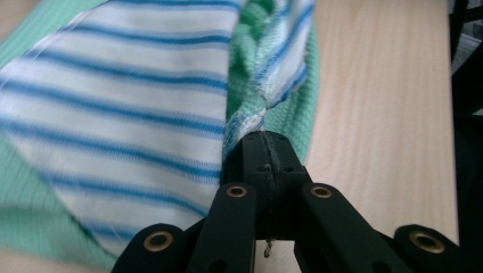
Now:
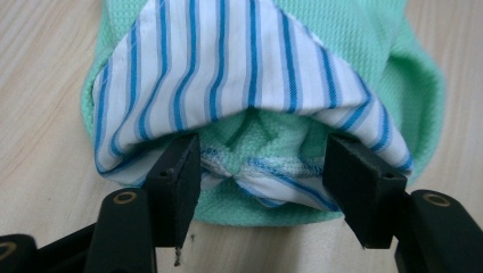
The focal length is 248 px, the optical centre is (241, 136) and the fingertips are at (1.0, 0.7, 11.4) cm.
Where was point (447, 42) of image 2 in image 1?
[350, 75]
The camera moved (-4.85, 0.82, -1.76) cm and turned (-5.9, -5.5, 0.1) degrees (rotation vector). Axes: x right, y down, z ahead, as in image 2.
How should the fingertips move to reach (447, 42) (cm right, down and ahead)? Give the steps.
Match in image 1: (350, 75)
Lens distortion: small
With the camera's turn undone = (350, 75) rotated by (5.9, 5.5, -0.1) degrees = (384, 43)
Disparity in x = 384 - 447 = -63 px
Pixels from centre = 384 - 241 = 143 px
Depth = (focal length * move right - pixels from centre * move ahead) / disparity = (248 * (-4.85) - 143 * (-1.76)) / (-63) = (-1202.8 - (-251.68)) / (-63) = -951.12 / (-63) = 15.1 cm
Right of the camera: about 12.7 cm
Down from the camera: about -5.8 cm
From the fingertips = (right, down, depth) - fingertips = (12.7, -5.8, 15.1) - (1.0, 0.7, 11.4) = (11.7, -6.5, 3.7) cm
Between the fingers? no
